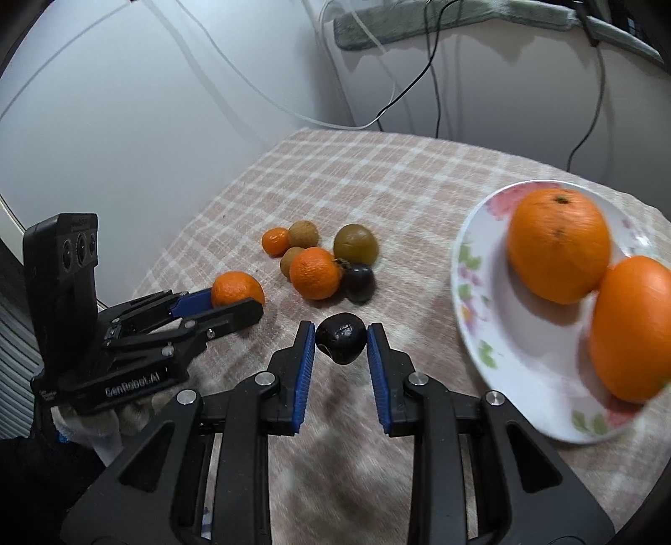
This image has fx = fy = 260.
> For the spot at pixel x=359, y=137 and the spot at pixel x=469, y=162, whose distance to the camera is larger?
spot at pixel x=359, y=137
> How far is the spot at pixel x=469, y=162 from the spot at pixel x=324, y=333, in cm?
23
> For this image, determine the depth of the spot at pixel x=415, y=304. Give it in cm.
16
